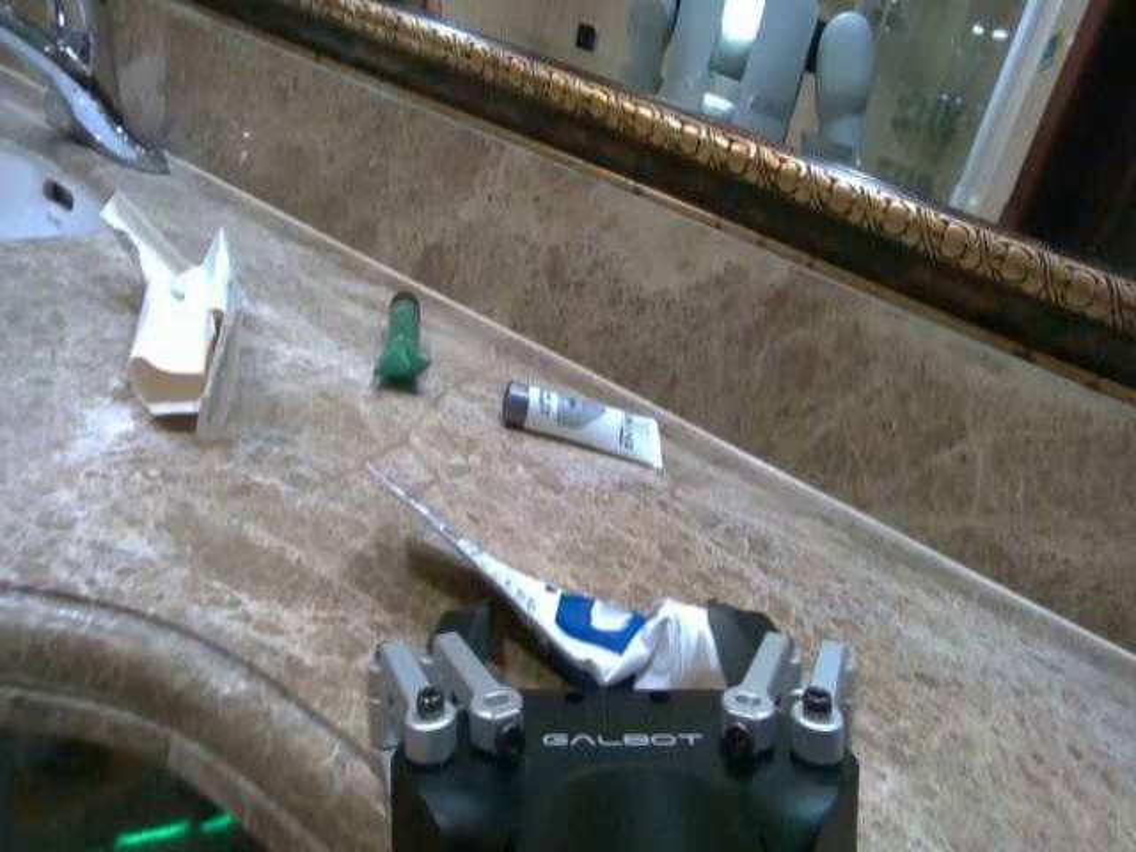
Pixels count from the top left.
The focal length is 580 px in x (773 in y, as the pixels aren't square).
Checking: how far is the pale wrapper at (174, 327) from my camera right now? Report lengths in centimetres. 30.1 centimetres
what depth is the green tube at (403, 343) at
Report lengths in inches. 14.9 inches
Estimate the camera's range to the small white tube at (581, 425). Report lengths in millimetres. 389 millimetres
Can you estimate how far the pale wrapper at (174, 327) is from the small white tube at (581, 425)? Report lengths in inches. 9.2 inches
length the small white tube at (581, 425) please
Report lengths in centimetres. 11.7 centimetres
